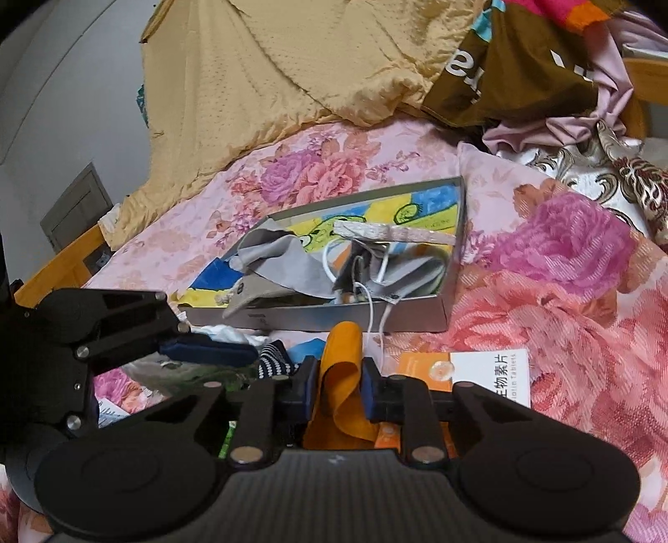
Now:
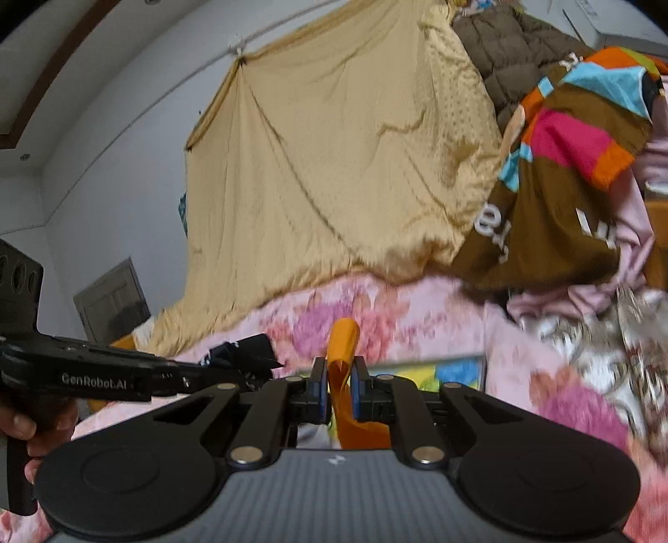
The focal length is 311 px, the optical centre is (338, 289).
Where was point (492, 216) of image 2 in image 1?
[463, 60]
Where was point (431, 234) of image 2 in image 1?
[401, 78]
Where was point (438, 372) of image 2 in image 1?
[414, 199]
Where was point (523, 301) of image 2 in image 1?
[499, 131]
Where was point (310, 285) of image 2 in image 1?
[277, 138]
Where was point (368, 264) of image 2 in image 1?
[336, 110]
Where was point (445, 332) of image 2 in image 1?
[419, 167]
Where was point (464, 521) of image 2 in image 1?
on the gripper
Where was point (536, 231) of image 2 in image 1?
[510, 66]
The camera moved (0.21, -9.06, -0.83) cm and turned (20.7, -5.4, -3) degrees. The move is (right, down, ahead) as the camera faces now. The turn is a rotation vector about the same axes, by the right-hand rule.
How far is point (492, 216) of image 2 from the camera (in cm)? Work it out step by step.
Match in image 1: (463, 60)
Lens distortion: too large to triangulate
Estimated depth ≈ 48.2 cm
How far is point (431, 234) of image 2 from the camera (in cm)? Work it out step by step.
Match in image 1: (401, 78)
Lens distortion: too large to triangulate
Estimated depth ≈ 57.6 cm
